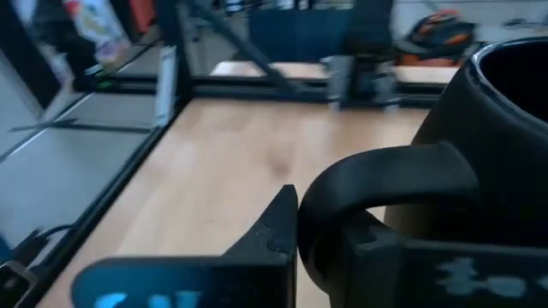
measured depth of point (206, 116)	54.6 centimetres
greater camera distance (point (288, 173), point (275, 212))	point (288, 173)
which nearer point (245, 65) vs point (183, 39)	point (183, 39)
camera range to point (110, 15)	283.7 centimetres
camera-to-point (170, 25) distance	50.8 centimetres
